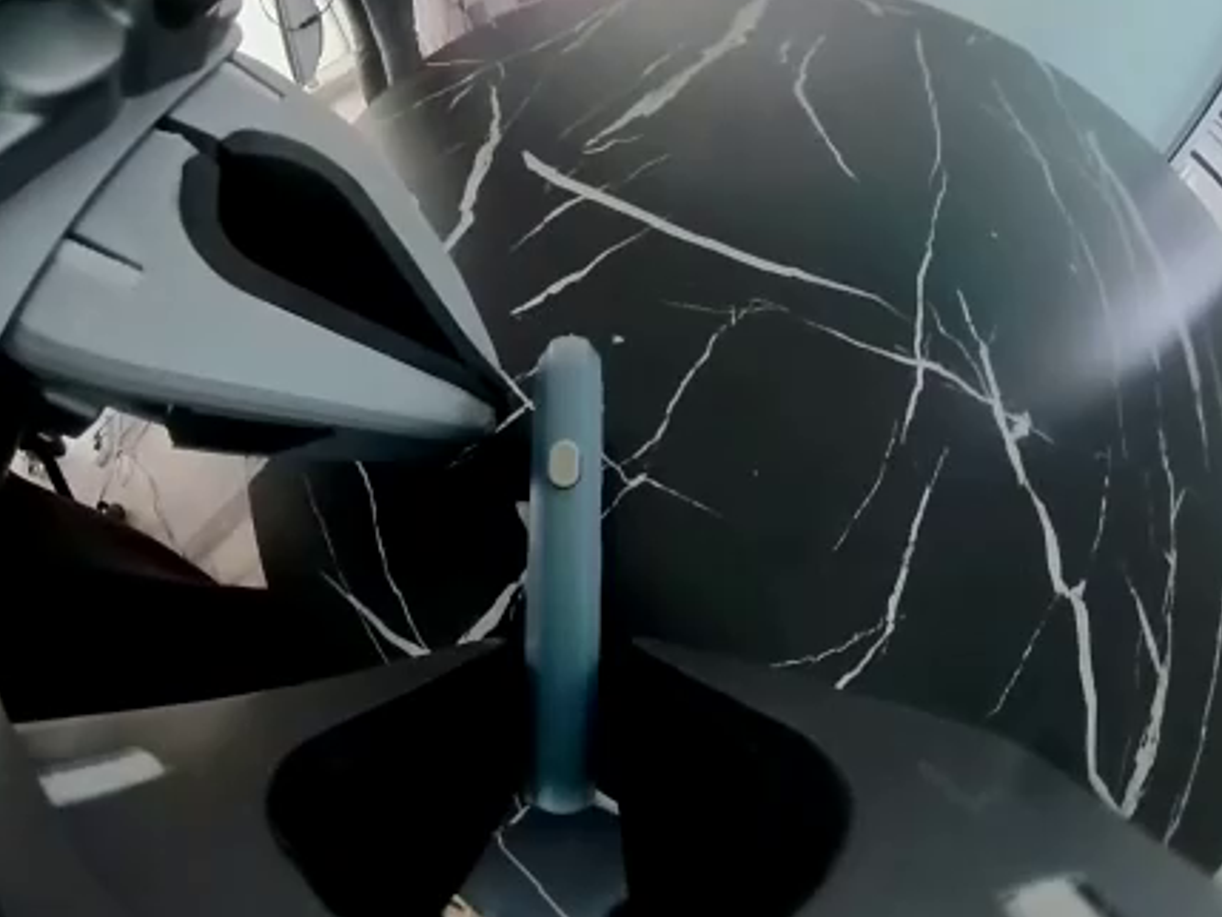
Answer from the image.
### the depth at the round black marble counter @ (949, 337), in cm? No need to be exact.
13 centimeters

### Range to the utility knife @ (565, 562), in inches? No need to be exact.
4 inches

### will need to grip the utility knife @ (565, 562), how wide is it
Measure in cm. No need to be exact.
2 centimeters

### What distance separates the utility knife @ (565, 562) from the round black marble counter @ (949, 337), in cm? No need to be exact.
17 centimeters

